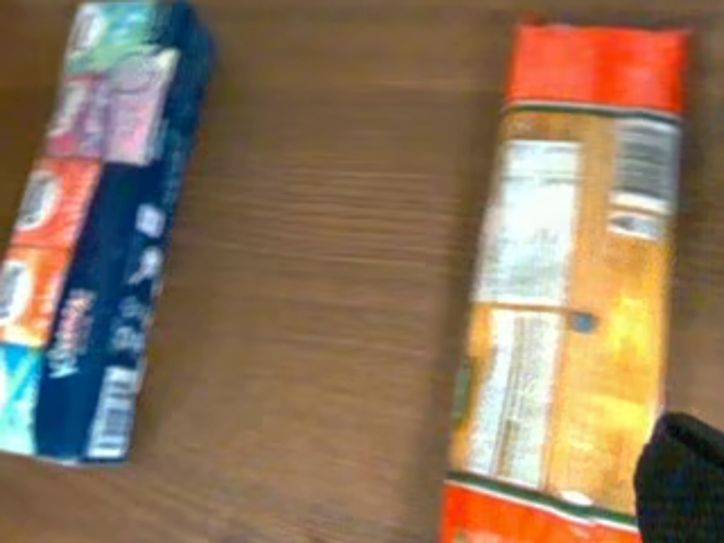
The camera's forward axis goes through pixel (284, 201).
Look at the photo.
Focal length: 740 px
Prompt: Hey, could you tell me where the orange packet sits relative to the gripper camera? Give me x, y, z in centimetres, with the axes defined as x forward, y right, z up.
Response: (31.5, 13.6, -5.8)

